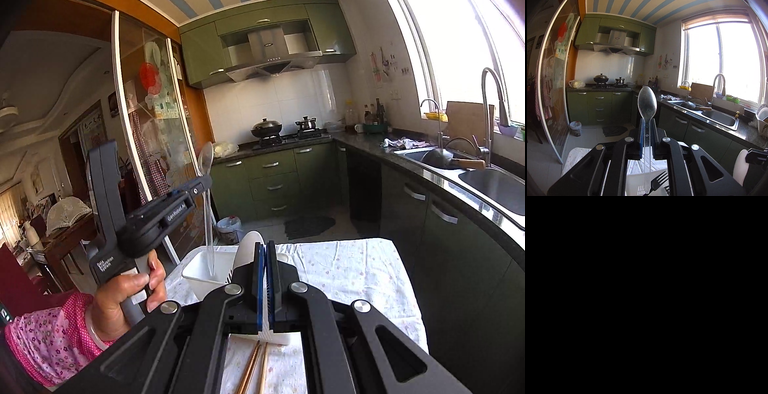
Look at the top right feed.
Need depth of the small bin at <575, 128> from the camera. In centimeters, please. The camera is 117.5 centimeters from the small bin at <575, 128>.
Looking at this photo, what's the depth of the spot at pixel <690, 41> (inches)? It's about 52.1 inches away.
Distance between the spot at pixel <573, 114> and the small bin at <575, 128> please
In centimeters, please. approx 28.8 centimeters
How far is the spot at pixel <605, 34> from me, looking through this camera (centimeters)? About 164.8 centimeters.
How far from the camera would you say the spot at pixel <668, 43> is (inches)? Close to 64.8 inches.
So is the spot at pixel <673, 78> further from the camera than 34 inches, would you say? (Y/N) Y
